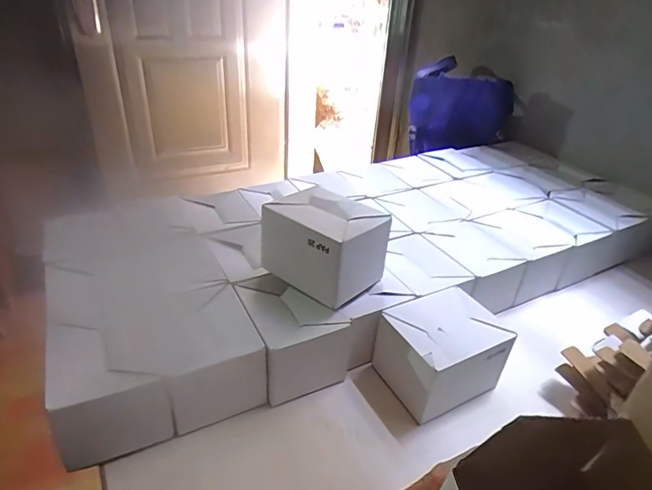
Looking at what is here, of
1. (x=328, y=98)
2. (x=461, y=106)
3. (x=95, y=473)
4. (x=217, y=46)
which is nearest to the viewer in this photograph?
(x=95, y=473)

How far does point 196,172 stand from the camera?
7.551 ft

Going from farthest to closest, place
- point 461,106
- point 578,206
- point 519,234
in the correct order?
point 461,106
point 578,206
point 519,234

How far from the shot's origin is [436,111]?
3.161ft

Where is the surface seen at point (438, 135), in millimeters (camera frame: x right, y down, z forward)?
(252, -247, 983)

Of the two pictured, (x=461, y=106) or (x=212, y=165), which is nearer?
(x=461, y=106)

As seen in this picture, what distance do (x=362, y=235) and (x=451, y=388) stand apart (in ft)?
0.618

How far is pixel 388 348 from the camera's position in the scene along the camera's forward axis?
487 millimetres

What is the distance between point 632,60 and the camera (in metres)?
0.784

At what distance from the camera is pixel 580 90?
87.2cm

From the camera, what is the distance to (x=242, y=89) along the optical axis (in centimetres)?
234.4

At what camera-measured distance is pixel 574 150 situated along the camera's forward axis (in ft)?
2.938

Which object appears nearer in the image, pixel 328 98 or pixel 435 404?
pixel 435 404

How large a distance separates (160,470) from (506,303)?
0.480 meters

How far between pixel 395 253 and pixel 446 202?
197 millimetres

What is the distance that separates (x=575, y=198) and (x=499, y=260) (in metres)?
0.289

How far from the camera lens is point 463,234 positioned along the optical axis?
63.4 cm

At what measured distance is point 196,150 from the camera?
2.192 metres

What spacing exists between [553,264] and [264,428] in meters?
0.456

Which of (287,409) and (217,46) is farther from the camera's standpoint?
(217,46)

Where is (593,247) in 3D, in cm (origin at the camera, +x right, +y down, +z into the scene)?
(40.0, 0.3, 65.2)

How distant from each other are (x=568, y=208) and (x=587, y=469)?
1.876ft

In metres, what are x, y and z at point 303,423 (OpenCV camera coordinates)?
(-0.023, 0.182, 0.446)
